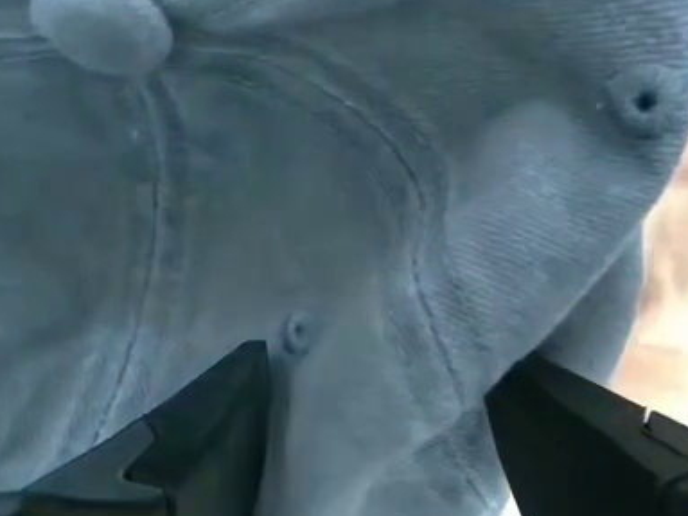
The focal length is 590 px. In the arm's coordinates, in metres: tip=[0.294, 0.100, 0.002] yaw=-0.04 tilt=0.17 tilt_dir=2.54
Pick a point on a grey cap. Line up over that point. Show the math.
Grey cap: at (132, 159)
Where the gripper would land: (391, 373)
Gap right in the image ≈ -0.049 m
Gap up in the image ≈ 0.039 m
Image right, in the arm's axes = (cos(yaw), sin(yaw)) = (cos(-0.04), sin(-0.04)) = (0.999, -0.040)
Image up, in the arm's axes = (-sin(yaw), cos(yaw)) = (0.040, 0.999)
Move = gap right × image right + gap up × image up = -0.049 × (0.999, -0.040) + 0.039 × (0.040, 0.999) = (-0.047, 0.041) m
Goal = tip + move = (0.294, 0.100) + (-0.047, 0.041) = (0.247, 0.141) m
Distance to move = √((-0.047)² + 0.041²) = 0.062 m
Already lined up (within 0.02 m)? 0.062 ≥ 0.02, so no
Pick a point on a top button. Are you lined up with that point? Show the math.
Top button: at (96, 15)
Where the gripper would land: (391, 373)
Gap right in the image ≈ -0.050 m
Gap up in the image ≈ 0.063 m
Image right, in the arm's axes = (cos(yaw), sin(yaw)) = (cos(-0.04), sin(-0.04)) = (0.999, -0.040)
Image up, in the arm's axes = (-sin(yaw), cos(yaw)) = (0.040, 0.999)
Move = gap right × image right + gap up × image up = -0.050 × (0.999, -0.040) + 0.063 × (0.040, 0.999) = (-0.047, 0.065) m
Goal = tip + move = (0.294, 0.100) + (-0.047, 0.065) = (0.247, 0.165) m
Distance to move = √((-0.047)² + 0.065²) = 0.080 m
Lined up (within 0.02 m)? 0.080 ≥ 0.02, so no
